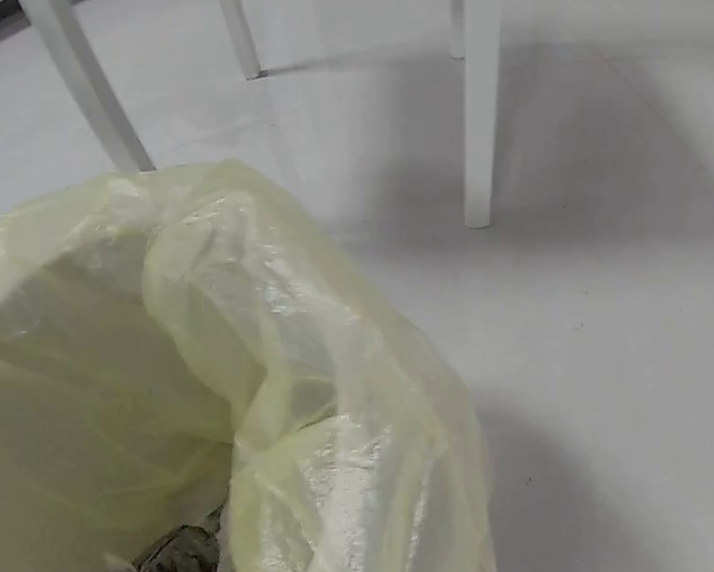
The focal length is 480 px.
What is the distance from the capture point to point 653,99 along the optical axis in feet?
1.961

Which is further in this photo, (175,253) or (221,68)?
(221,68)

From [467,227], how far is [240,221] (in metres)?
0.375

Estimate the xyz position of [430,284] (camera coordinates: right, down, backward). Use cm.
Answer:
(7.1, -0.2, -47.1)

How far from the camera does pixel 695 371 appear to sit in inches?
14.04

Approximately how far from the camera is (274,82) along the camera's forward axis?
2.497 feet

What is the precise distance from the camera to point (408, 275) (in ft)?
1.582

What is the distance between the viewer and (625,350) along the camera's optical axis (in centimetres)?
38.5

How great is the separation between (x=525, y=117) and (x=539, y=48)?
8.18 inches

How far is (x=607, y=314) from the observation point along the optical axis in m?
0.411

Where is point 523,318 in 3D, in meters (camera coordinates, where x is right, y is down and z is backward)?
(0.153, 0.029, -0.427)

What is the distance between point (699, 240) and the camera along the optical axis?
0.438m

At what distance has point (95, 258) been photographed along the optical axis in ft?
0.763

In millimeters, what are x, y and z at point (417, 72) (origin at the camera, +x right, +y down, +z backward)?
(81, -325, -708)

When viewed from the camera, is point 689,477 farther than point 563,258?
No

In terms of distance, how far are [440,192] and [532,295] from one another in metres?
0.171

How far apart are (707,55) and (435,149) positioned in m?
0.566

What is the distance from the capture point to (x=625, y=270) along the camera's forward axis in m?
0.435

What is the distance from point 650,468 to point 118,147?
1.809 ft

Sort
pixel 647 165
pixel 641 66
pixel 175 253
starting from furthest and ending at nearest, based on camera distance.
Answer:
pixel 641 66 > pixel 647 165 > pixel 175 253

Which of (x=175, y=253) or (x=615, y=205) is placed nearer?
(x=175, y=253)

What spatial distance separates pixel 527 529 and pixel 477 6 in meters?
0.399

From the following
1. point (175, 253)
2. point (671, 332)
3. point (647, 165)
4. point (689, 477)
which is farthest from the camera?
point (647, 165)
